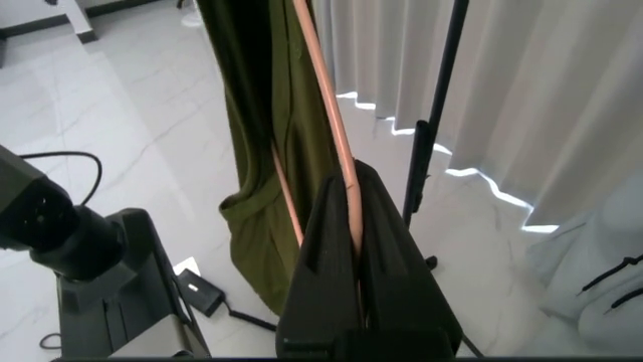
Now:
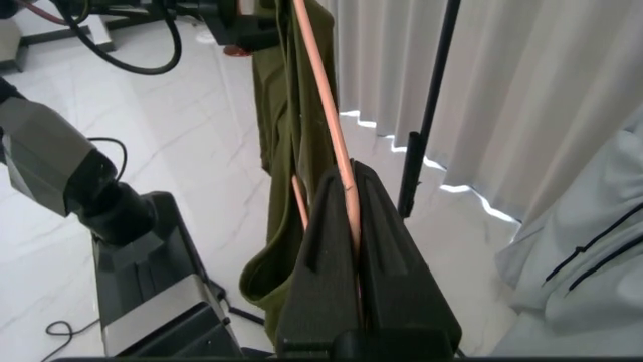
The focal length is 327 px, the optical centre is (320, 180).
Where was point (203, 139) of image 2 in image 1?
[194, 130]
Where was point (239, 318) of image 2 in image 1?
[240, 321]
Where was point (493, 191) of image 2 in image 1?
[502, 174]
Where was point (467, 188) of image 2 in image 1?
[474, 171]
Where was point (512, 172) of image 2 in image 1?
[524, 154]
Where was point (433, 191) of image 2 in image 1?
[439, 176]
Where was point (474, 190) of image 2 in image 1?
[481, 173]
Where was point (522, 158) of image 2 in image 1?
[535, 139]
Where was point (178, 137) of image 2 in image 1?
[168, 129]
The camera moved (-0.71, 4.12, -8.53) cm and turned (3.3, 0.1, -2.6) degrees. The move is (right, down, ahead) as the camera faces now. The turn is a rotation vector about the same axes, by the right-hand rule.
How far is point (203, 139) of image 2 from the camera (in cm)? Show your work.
In image 1: (194, 130)
Lens distortion: small
Without the rotation = (194, 130) rotated by (-3.3, -0.1, 2.6) degrees = (196, 143)
Disparity in x = 196 − 203 = -7 px, too small to triangulate
Depth by eye ≈ 202.1 cm
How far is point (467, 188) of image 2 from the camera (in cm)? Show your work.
In image 1: (474, 171)
Lens distortion: small
Without the rotation = (474, 171) rotated by (-3.3, -0.1, 2.6) degrees = (473, 197)
Disparity in y = 197 − 188 = 9 px, too small to triangulate
Depth by eye ≈ 161.9 cm
